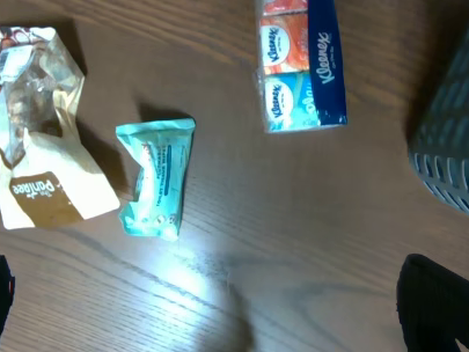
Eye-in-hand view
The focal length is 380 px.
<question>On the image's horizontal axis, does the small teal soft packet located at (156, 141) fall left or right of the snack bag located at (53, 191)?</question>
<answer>Right</answer>
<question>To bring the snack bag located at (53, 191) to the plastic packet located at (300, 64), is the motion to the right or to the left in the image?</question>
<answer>Right</answer>
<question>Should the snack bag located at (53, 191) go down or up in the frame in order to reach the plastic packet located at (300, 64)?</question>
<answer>Up</answer>
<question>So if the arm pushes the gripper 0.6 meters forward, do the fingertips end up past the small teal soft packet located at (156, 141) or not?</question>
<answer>Yes</answer>
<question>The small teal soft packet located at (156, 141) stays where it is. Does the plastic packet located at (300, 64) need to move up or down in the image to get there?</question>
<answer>Down</answer>
